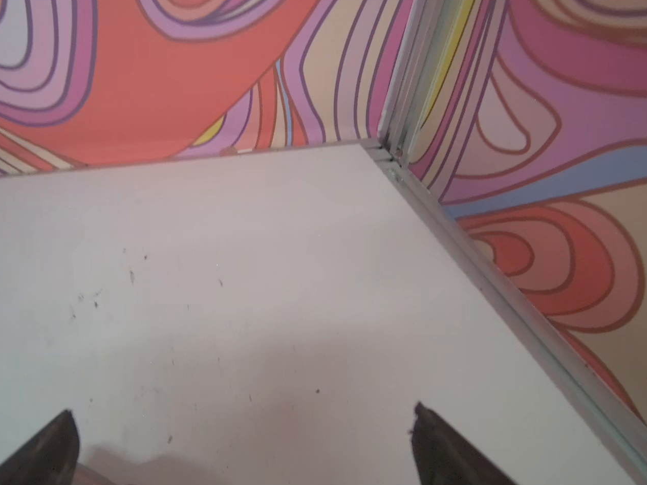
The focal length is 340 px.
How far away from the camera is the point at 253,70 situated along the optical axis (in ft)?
1.299

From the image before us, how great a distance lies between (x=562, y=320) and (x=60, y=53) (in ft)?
1.741

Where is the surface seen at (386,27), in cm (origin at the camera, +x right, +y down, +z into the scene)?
(7.0, -23.9, 43.0)

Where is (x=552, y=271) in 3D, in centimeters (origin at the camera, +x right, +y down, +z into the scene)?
(19.1, 2.3, 35.0)

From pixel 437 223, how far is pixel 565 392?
0.170m

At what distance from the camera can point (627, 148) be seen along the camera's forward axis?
11.34 inches

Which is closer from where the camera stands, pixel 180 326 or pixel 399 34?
pixel 180 326

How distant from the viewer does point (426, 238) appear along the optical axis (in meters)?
0.351

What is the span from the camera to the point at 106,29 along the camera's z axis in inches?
12.24

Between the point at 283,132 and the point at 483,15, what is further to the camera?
the point at 283,132

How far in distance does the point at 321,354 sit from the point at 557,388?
15.3 centimetres

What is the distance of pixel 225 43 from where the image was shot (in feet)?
1.202

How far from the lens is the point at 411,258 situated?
1.078 ft

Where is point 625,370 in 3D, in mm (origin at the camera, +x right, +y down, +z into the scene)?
(212, 86, 307)

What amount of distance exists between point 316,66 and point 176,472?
0.409 meters

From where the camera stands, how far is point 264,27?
37.3cm

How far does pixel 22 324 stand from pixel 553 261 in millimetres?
435

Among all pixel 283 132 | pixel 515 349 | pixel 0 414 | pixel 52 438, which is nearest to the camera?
pixel 52 438

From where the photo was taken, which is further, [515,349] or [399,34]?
[399,34]

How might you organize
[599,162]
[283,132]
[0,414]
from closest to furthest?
[0,414]
[599,162]
[283,132]

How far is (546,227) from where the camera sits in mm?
350

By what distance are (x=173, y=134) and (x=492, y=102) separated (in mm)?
352

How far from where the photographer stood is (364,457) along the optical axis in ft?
0.679
